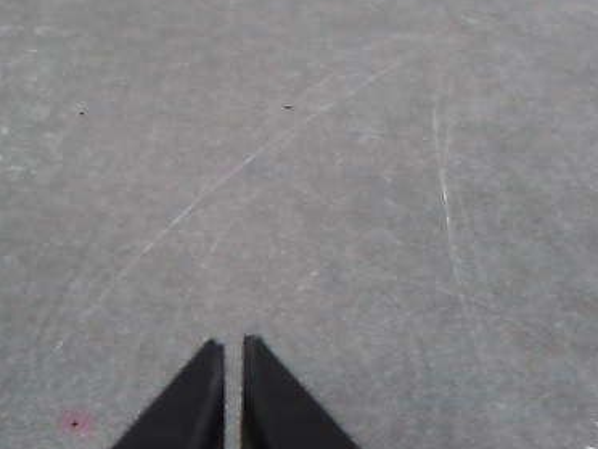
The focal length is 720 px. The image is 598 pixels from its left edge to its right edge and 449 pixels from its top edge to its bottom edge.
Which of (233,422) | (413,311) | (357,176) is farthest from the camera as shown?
(357,176)

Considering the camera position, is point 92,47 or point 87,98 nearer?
point 87,98

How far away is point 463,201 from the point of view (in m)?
0.388

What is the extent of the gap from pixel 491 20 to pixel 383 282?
0.376m

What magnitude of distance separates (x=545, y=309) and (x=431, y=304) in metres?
0.050

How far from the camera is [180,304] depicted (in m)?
0.296

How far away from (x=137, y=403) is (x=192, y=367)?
0.156 meters

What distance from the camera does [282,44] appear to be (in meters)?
0.526

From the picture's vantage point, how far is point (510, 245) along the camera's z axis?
1.192 ft

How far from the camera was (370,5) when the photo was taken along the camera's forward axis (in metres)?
0.615

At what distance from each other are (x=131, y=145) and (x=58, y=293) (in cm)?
12.1

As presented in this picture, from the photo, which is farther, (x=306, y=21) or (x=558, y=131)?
(x=306, y=21)

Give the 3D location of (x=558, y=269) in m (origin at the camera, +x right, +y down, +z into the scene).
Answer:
(0.120, 0.020, 0.353)

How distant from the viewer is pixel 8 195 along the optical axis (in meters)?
0.335

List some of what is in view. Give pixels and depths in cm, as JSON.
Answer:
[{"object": "dark grey table", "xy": [346, 161], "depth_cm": 40.4}]

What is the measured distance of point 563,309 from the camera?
0.330 meters

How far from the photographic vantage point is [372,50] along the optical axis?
1.758ft

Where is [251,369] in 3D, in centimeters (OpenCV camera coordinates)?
(-0.7, 2.2, 10.9)
